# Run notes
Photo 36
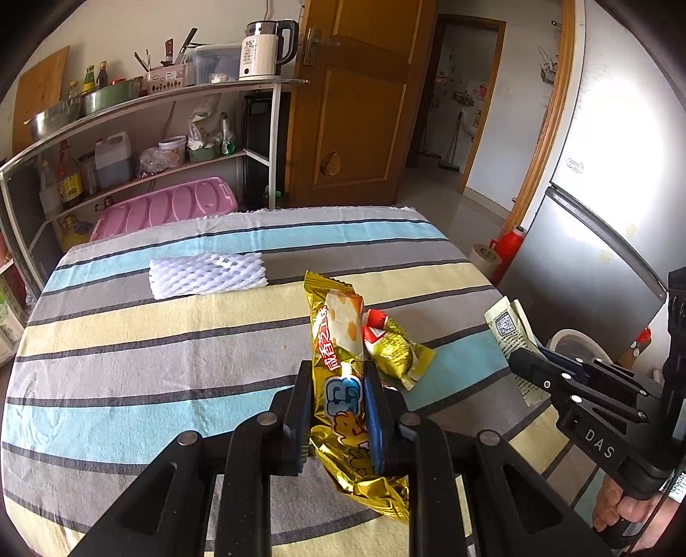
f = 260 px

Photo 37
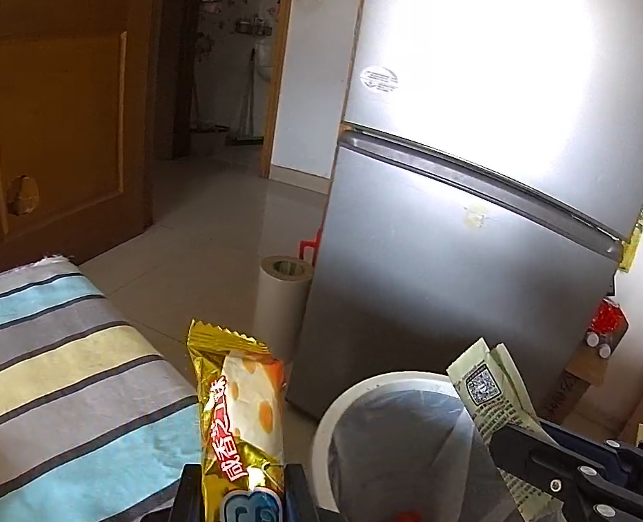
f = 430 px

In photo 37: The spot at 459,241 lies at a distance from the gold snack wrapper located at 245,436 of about 58.3 cm.
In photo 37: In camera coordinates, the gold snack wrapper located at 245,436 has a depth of 9.9 cm.
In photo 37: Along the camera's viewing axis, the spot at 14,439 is 18.4 cm out.
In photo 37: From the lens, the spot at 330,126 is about 238.2 cm away.
